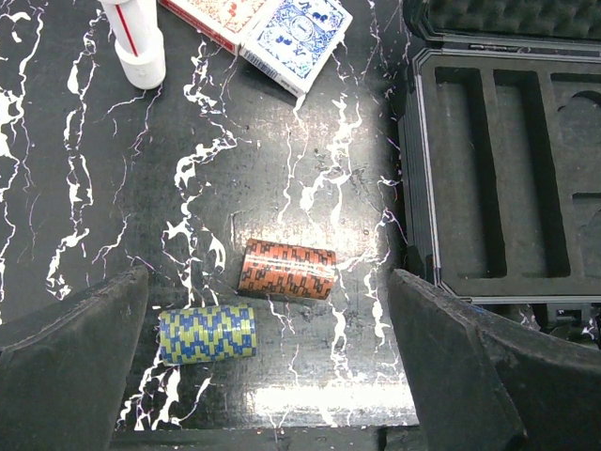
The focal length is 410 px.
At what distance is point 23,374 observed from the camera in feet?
0.237

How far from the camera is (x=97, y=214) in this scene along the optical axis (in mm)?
317

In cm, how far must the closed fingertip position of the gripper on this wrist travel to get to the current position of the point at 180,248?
19.4

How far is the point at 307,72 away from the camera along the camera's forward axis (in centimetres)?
35.3

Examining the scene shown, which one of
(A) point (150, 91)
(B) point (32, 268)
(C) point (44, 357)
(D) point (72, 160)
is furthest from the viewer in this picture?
(A) point (150, 91)

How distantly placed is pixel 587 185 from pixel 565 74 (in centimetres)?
10.1

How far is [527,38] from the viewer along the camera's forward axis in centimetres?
36.6

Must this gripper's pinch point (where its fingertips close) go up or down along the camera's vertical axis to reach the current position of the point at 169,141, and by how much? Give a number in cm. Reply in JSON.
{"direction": "up", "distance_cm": 9.1}

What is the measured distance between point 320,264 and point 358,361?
92 millimetres

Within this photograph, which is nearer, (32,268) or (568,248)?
(32,268)

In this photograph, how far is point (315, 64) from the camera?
35.6cm

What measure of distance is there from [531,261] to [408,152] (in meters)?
0.132

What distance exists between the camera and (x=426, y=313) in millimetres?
115

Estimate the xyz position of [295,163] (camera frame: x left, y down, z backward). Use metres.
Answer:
(0.005, -0.054, -0.355)

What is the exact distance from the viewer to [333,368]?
12.86 inches

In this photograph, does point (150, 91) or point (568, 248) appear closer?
point (568, 248)

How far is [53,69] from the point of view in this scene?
1.094ft

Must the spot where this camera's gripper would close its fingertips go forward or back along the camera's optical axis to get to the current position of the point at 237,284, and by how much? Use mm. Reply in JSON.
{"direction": "forward", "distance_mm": 177}

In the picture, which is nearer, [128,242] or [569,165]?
[128,242]

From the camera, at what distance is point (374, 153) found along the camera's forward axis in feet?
1.213

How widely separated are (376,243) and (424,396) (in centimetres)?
24.1

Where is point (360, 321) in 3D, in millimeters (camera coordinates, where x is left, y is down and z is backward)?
(-48, 79, -337)

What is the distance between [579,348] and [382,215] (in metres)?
0.278

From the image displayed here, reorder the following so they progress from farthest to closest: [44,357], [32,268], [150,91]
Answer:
[150,91], [32,268], [44,357]

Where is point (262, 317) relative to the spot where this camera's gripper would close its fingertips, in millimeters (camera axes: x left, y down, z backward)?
(18, 55, -176)

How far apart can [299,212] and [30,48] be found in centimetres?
27.3

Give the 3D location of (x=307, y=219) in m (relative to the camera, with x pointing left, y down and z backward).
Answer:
(-0.005, -0.005, -0.347)
